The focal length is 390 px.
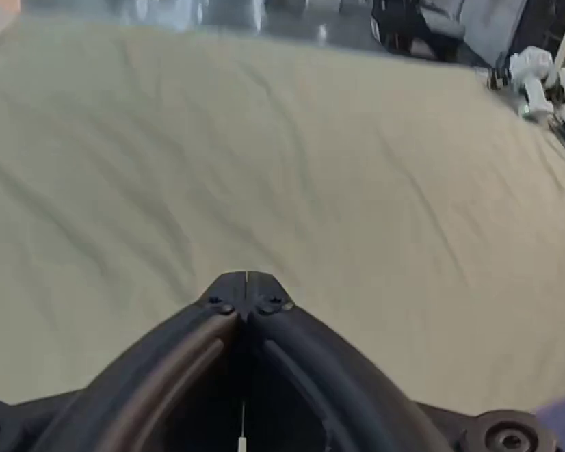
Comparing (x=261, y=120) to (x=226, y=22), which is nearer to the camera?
(x=261, y=120)

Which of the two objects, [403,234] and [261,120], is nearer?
[403,234]

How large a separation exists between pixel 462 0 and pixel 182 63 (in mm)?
3424

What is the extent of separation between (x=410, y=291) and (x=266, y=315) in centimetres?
36.8

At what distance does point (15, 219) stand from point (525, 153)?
902mm

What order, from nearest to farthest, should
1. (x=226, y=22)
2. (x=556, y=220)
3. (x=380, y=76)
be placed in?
(x=556, y=220) < (x=380, y=76) < (x=226, y=22)

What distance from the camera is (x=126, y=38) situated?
30.00 inches

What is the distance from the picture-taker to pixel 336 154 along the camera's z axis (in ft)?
1.925

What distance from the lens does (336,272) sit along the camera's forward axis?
0.426 meters

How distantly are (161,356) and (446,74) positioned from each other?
113.8 cm

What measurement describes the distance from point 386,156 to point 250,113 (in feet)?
0.776

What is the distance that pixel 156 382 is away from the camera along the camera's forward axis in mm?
72

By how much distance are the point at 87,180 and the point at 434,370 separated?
0.437 m

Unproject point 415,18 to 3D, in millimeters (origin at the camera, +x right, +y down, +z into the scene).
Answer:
(960, -1377, 2310)

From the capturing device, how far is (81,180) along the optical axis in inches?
17.00

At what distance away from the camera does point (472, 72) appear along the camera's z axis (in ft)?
3.519

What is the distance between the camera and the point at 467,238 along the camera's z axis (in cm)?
50.7

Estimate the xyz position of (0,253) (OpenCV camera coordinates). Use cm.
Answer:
(-28.1, 4.7, 33.1)

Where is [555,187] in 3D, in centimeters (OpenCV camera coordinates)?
(53.9, -3.9, 65.6)

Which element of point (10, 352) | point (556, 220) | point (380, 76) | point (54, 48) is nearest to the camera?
point (10, 352)

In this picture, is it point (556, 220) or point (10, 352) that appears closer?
point (10, 352)

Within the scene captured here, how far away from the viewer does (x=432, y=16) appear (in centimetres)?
233.1

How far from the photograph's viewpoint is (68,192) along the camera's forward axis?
41.2 centimetres
